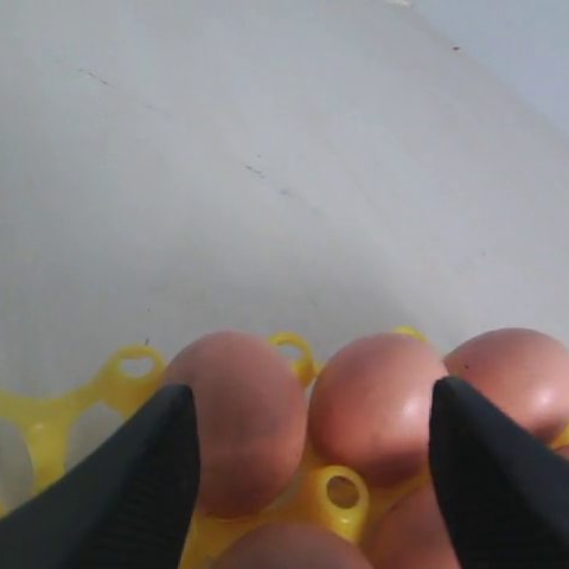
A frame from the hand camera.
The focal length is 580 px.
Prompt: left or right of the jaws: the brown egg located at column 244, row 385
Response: left

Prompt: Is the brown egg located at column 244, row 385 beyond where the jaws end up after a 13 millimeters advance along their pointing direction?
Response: yep

